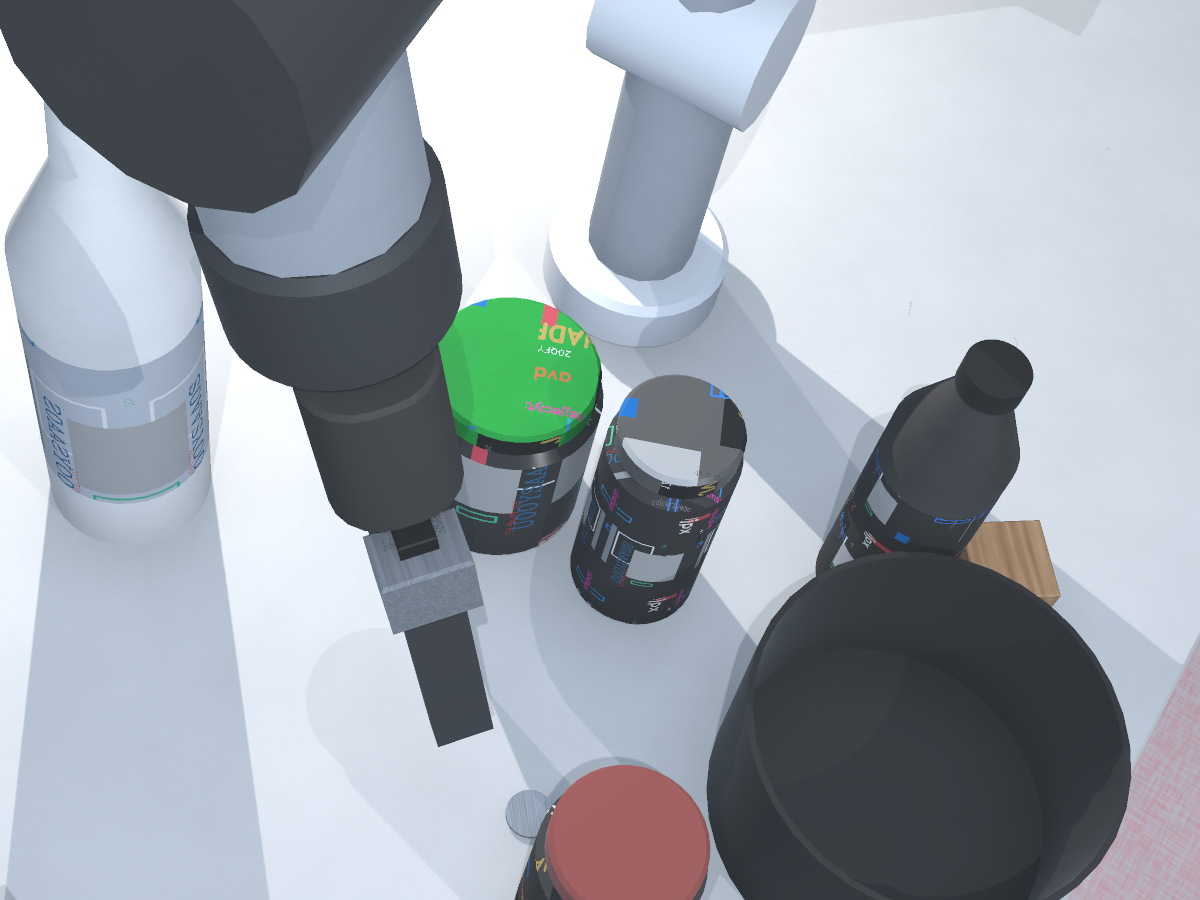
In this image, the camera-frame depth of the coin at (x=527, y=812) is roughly 83 centimeters.
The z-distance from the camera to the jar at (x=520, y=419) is 81 centimeters.
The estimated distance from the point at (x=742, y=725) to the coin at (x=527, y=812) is 12 centimeters.
